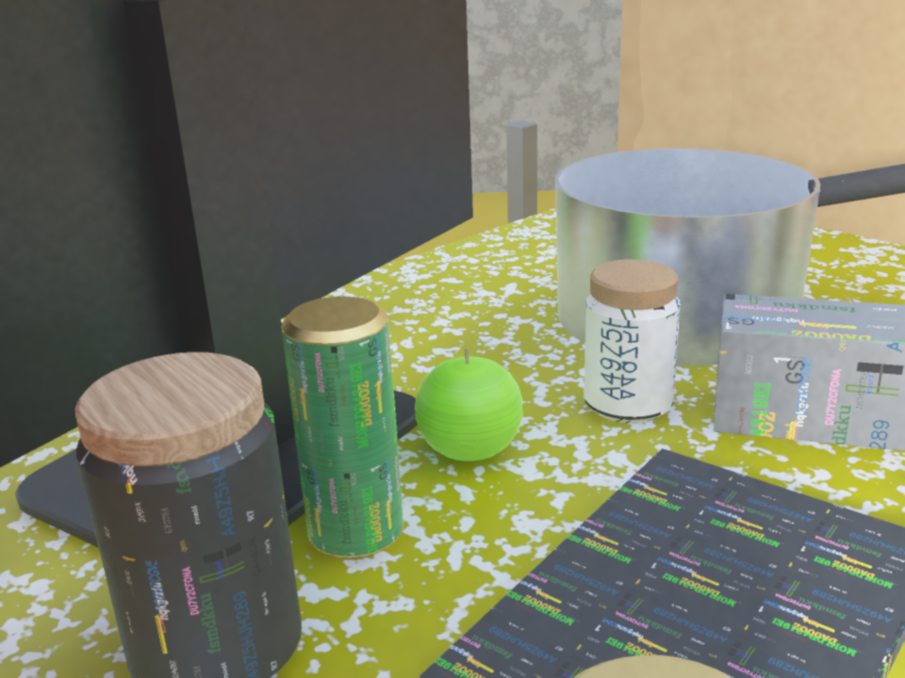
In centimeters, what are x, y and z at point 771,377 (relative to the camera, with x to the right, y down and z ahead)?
(19.7, 2.4, 58.2)

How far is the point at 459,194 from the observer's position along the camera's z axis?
770 mm

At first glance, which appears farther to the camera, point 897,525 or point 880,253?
point 880,253

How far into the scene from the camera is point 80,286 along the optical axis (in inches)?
18.84

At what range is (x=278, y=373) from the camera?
581 millimetres

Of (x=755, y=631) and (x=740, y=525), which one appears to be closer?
(x=755, y=631)

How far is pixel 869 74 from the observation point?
88.3cm

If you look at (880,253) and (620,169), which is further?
(880,253)

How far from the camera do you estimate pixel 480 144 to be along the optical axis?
326.9 cm

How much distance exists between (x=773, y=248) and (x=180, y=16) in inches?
16.71

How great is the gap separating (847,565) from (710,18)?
692mm

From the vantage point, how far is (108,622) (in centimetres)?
46.7

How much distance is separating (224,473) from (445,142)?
1.407 feet

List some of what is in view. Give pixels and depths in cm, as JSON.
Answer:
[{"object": "pot", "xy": [697, 243], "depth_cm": 65.3}]

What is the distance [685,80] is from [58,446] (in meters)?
0.747

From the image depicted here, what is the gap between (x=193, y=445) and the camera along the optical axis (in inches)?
14.27

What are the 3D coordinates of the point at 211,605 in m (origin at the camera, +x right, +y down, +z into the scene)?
(-0.100, 0.111, 0.389)

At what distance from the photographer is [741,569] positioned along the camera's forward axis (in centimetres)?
46.4
